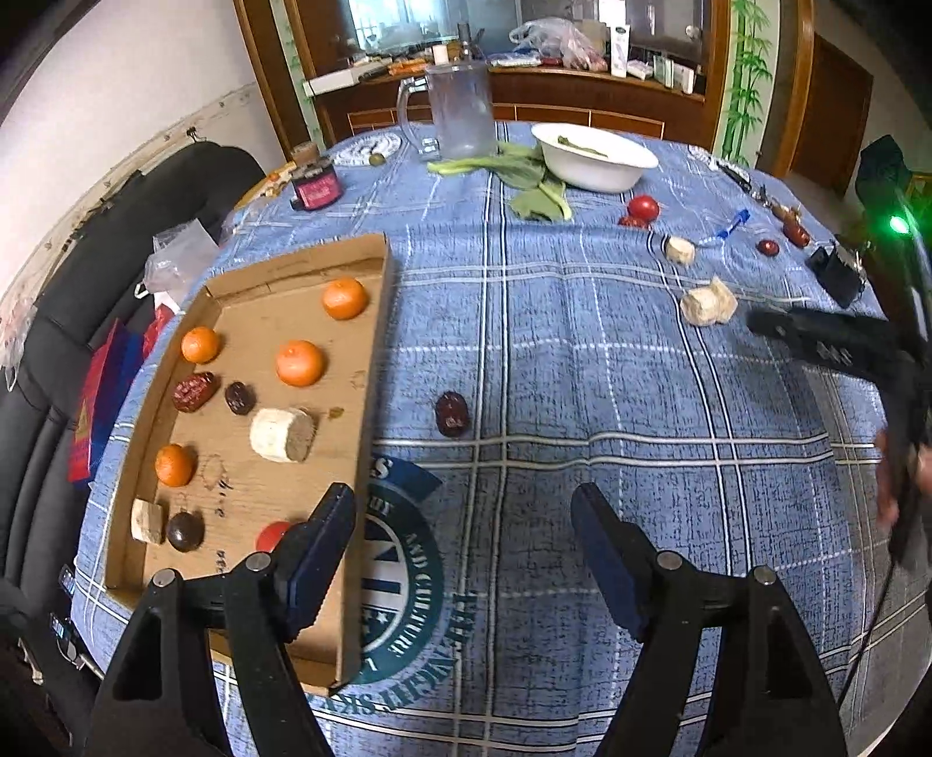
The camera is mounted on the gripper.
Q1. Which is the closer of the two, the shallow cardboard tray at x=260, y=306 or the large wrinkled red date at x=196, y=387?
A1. The large wrinkled red date.

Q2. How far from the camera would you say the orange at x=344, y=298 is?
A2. About 9.8 in.

